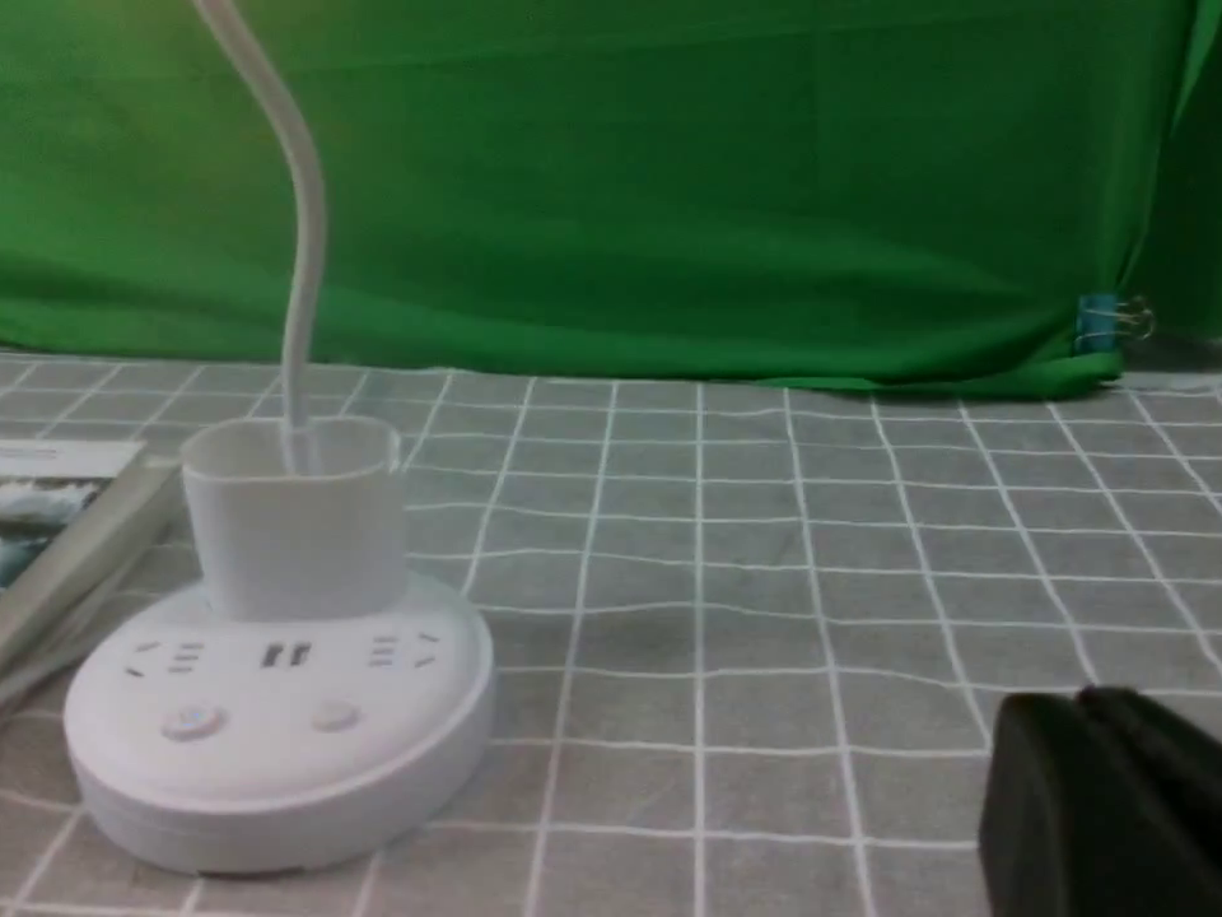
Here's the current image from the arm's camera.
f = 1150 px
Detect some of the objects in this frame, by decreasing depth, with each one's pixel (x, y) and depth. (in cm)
blue binder clip: [1104, 321], 67.3 cm
white plug adapter: [315, 698], 36.6 cm
white round power strip: [199, 741], 34.8 cm

